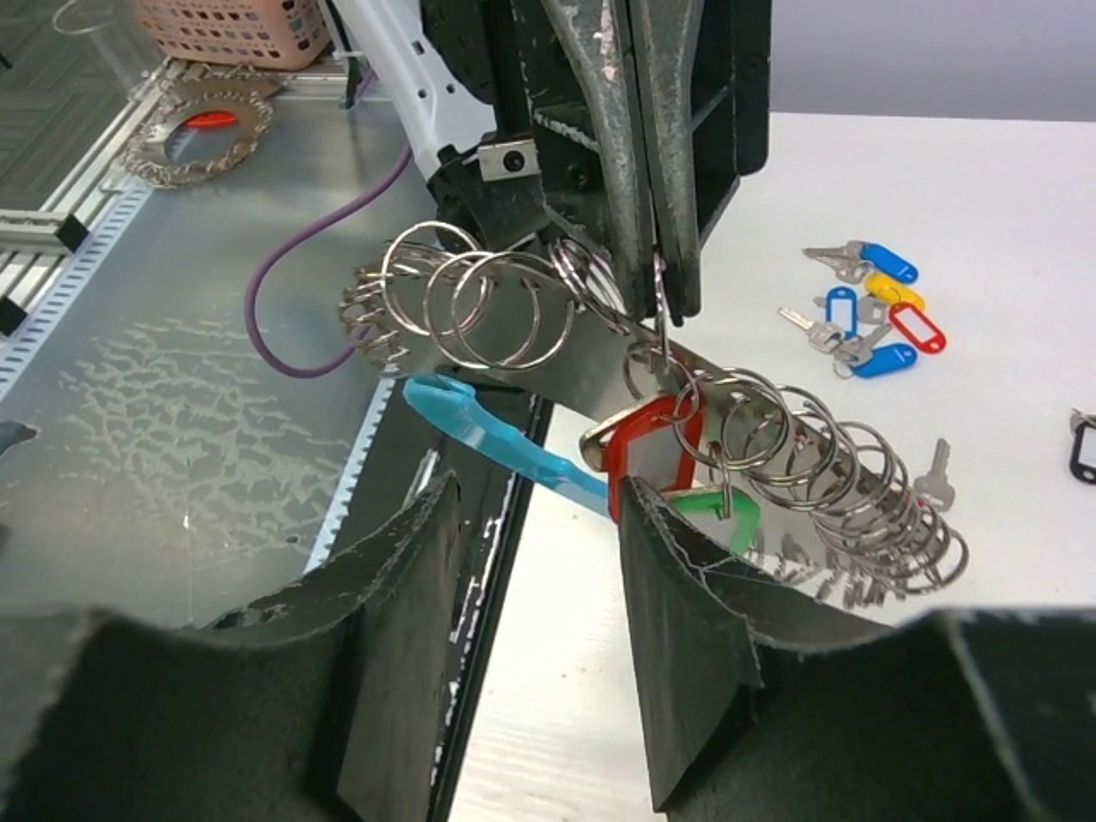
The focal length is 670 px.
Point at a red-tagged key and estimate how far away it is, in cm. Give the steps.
Pixel: (918, 329)
Edge pixels: (895, 305), (941, 351)
Size in the image = sqrt((941 - 895)**2 + (351 - 305)**2) = 65 px
True size ~ 4.7 cm
Distance from the camera = focal length * true size / size in the image = 670 * 4.7 / 65 = 48.4 cm
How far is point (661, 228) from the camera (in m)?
0.119
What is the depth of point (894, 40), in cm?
61.3
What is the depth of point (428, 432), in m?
0.498
